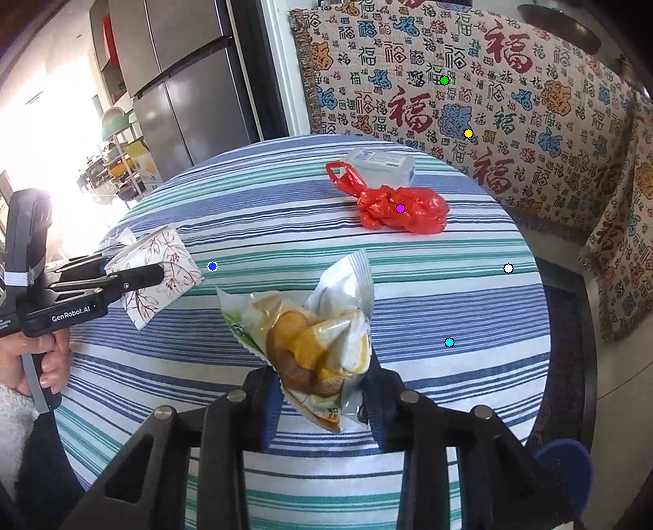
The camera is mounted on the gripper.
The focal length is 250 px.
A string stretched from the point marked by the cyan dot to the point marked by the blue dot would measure nine inches.
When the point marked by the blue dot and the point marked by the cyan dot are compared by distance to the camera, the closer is the point marked by the cyan dot.
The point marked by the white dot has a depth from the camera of eight inches.
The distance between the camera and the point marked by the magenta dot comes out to nine inches.
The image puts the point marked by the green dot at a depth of seventeen inches.
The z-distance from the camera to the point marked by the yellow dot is twenty inches.
